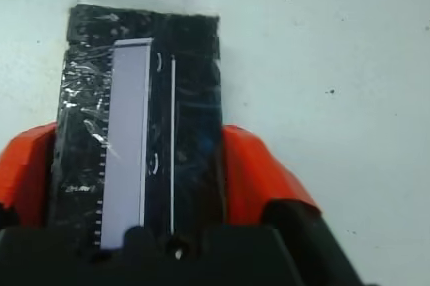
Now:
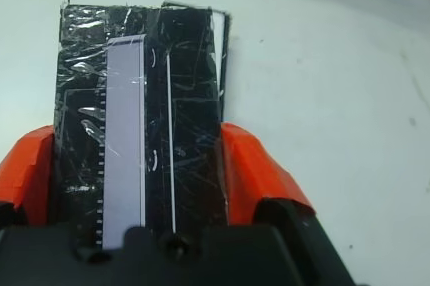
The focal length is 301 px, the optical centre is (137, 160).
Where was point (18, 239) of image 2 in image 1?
on the gripper
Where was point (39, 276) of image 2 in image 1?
on the gripper
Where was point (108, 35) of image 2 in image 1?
moved
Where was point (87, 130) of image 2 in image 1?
moved
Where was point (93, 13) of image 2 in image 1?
moved
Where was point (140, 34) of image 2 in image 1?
moved
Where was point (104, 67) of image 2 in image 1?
moved
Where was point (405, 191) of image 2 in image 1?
[402, 30]
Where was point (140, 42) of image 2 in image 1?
moved
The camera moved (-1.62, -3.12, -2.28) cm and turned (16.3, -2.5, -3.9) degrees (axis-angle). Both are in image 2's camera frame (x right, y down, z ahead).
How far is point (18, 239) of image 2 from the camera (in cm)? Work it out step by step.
In image 1: it moves with the camera, so can't triangulate
Estimated depth ≈ 5.8 cm
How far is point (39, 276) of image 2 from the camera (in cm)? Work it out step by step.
In image 1: it moves with the camera, so can't triangulate
Estimated depth ≈ 5.2 cm
